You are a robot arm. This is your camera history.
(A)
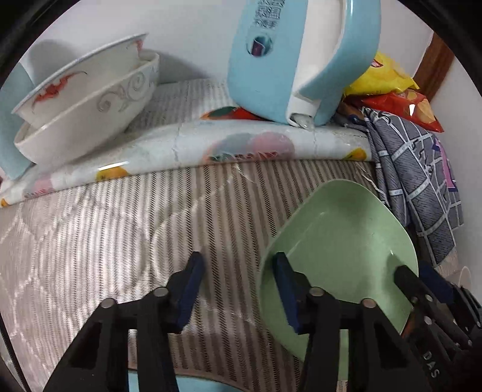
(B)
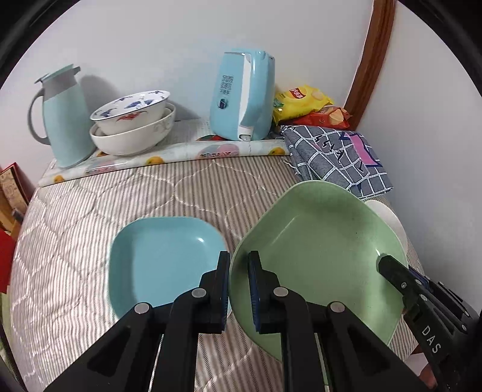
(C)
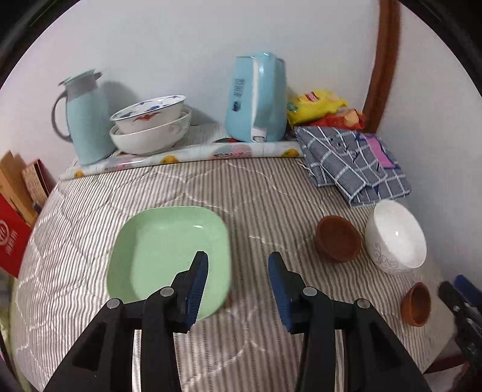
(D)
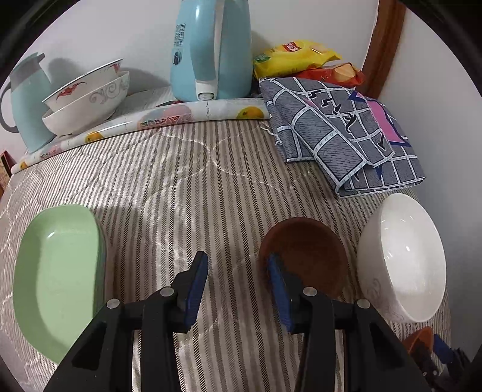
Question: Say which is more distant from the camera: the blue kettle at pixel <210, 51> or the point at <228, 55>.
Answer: the point at <228, 55>

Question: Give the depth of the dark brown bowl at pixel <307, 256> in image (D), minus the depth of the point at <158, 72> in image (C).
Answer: -8.3 inches

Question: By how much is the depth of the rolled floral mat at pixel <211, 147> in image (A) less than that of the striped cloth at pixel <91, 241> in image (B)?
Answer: 3.1 inches

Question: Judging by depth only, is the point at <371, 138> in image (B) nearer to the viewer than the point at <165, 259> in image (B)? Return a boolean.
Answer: false

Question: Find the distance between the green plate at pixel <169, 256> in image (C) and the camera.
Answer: approx. 8.5 inches

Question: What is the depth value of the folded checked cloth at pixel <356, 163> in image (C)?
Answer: approx. 12.8 inches

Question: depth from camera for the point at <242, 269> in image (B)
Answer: approx. 4.7 inches

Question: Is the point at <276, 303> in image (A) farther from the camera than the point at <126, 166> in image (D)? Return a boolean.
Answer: false

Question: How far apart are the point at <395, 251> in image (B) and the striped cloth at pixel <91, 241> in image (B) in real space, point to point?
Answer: approx. 15.4 inches

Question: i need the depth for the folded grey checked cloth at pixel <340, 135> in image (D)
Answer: approx. 6.1 inches

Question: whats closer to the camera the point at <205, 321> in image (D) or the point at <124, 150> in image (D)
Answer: the point at <205, 321> in image (D)

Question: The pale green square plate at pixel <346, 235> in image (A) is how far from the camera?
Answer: approx. 5.7 inches

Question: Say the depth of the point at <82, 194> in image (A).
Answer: approx. 5.4 inches

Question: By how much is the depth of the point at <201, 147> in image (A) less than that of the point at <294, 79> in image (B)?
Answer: 11.3 inches

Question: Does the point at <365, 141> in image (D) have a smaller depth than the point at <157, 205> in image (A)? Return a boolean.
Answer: false

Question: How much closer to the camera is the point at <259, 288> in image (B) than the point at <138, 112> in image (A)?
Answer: 2.5 inches

